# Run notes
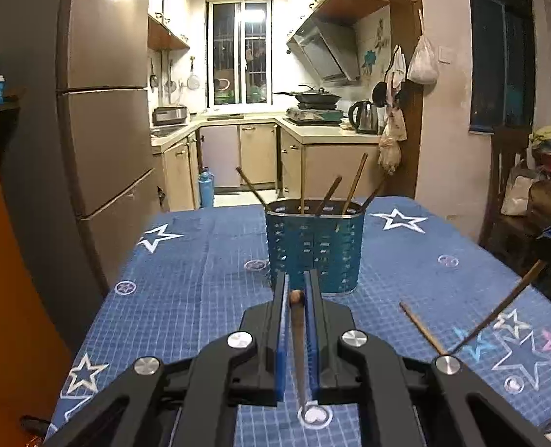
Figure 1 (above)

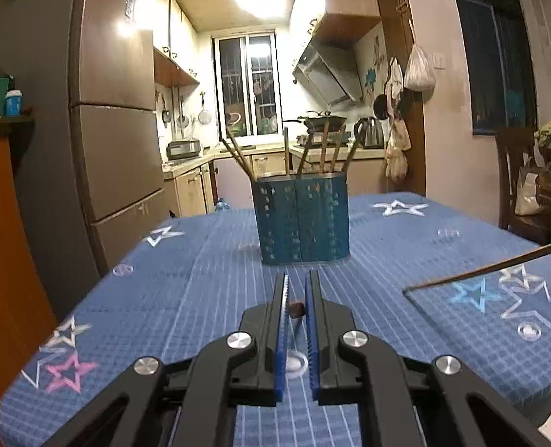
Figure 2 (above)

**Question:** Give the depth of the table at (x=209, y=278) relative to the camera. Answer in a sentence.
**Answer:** The table at (x=209, y=278) lies at roughly 46.2 centimetres from the camera.

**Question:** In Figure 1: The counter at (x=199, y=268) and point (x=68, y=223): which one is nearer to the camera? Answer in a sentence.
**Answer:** Of the counter at (x=199, y=268) and point (x=68, y=223), the camera is closer to the counter at (x=199, y=268).

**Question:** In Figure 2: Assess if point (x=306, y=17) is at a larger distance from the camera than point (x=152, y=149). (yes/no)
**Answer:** Yes.

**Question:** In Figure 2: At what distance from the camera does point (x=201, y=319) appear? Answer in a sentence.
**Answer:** From the lens, point (x=201, y=319) is about 35.3 centimetres away.

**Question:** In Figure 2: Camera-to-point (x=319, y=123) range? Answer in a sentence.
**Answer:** The distance from the camera to point (x=319, y=123) is 220.7 centimetres.

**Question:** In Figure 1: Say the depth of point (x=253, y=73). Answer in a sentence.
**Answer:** The estimated depth of point (x=253, y=73) from the camera is 327.3 centimetres.

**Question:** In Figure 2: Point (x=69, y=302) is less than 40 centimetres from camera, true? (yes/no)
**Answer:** No.

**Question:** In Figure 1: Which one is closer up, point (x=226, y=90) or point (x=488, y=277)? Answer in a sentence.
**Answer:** Comparing point (x=226, y=90) with point (x=488, y=277), the nearer to the camera is point (x=488, y=277).

